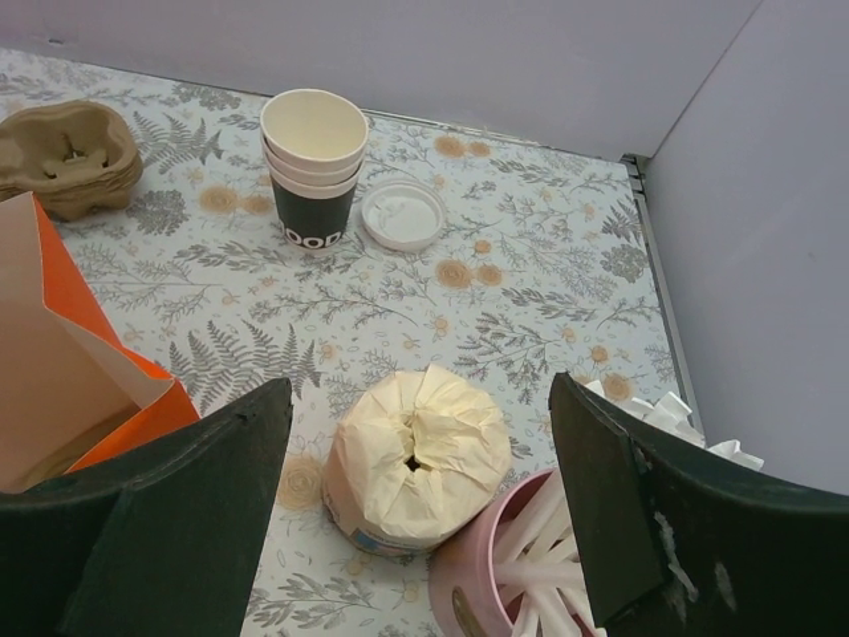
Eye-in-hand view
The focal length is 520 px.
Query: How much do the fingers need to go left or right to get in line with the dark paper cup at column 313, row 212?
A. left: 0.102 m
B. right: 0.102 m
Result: A
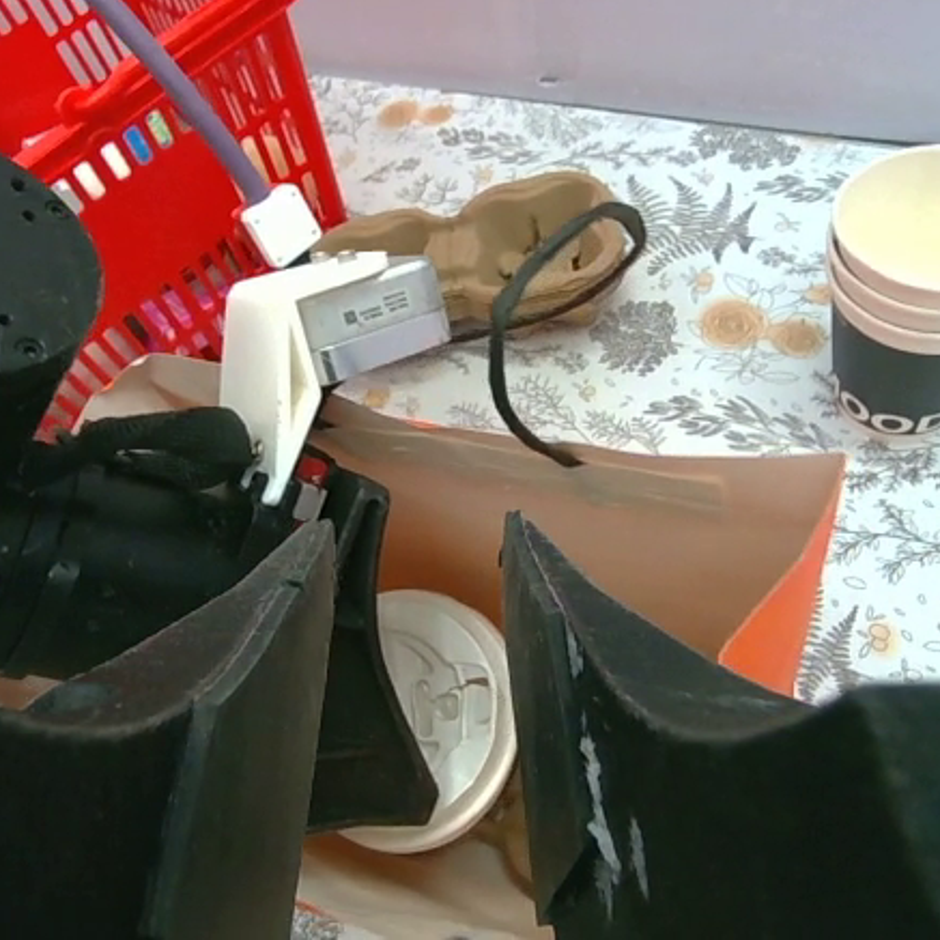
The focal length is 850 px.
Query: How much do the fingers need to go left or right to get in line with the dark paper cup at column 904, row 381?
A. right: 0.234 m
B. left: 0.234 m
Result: A
